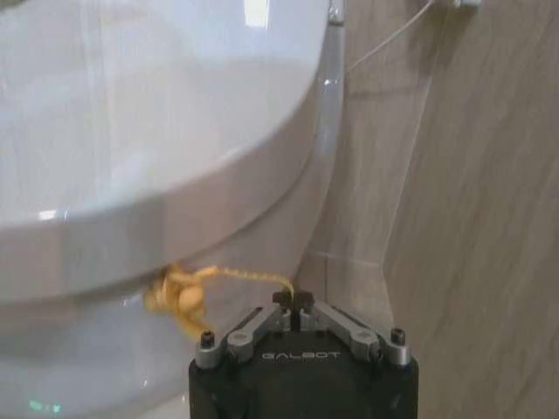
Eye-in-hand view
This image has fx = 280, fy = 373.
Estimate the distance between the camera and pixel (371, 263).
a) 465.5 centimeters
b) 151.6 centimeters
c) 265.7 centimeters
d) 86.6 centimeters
d
